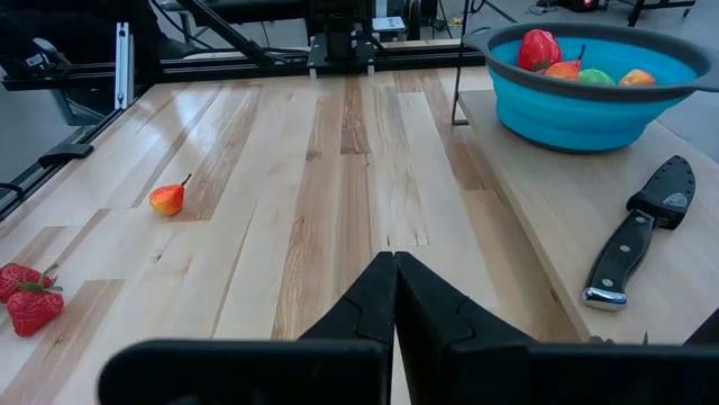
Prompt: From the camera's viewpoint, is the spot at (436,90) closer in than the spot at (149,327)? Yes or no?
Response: No

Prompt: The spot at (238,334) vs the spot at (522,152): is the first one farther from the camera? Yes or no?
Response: No

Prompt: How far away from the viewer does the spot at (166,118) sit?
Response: 57.2 centimeters

